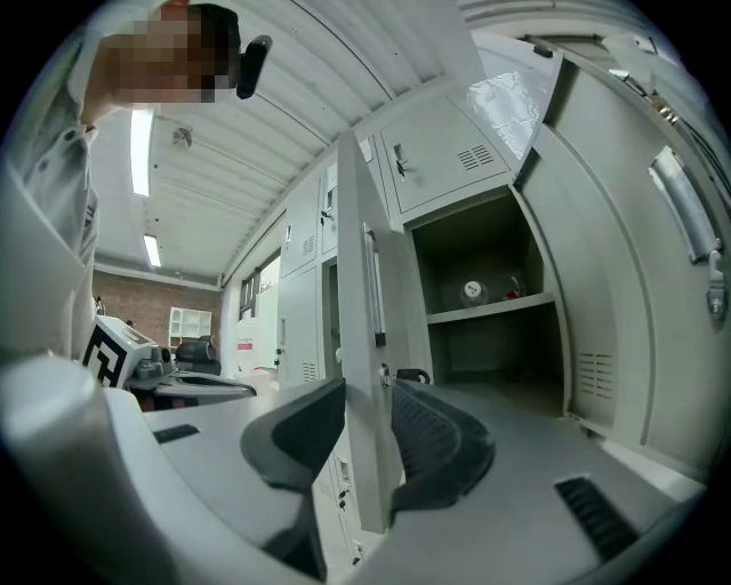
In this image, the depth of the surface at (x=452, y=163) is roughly 0.32 meters.
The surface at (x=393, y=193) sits 0.41 meters from the camera.
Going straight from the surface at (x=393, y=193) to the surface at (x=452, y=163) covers 0.16 meters.
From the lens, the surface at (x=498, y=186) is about 0.26 meters away.
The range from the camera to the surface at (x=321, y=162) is 1.43 meters.
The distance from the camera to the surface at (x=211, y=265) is 3.29 meters.
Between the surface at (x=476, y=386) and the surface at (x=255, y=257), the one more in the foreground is the surface at (x=476, y=386).
